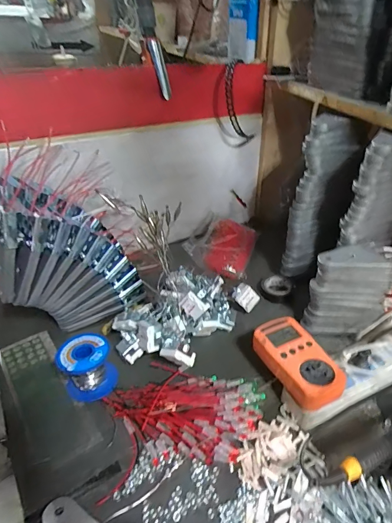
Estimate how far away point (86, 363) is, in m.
0.432
